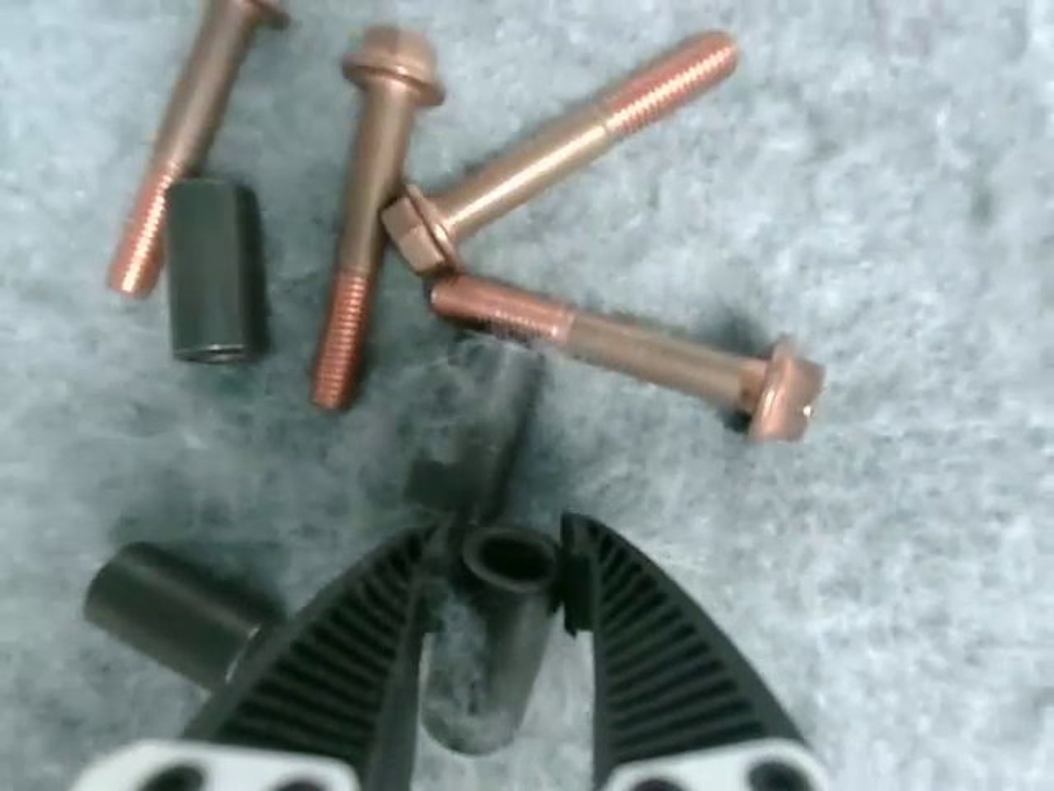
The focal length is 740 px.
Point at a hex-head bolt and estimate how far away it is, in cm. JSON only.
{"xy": [430, 226], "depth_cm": 13.9}
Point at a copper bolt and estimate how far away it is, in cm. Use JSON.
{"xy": [195, 106], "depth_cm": 15.1}
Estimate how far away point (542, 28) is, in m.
0.154
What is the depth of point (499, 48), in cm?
15.5
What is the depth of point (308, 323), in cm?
15.4
